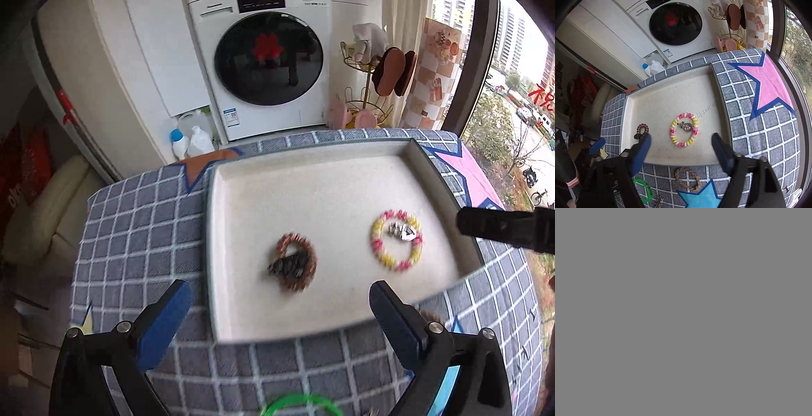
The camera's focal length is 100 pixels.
**Please tell me whether the spot at (631, 105) or the spot at (654, 190) is farther from the camera.**
spot at (631, 105)

**How far off is the spot at (683, 144) from the spot at (631, 105) in mm? No need to be exact. Digits only.**
236

**Work out how far the tray located at (667, 157) is from the camera's viewpoint. Measure in mm. No need to be exact. Digits only.**
205

**how far away is the spot at (678, 150) from the camera in this shot
Measure in mm. No need to be exact. Digits only.**
200

**Give the 3D distance separating the tray located at (667, 157) and the spot at (650, 169). Measure in mm. No need to be exact. Digits only.**
66

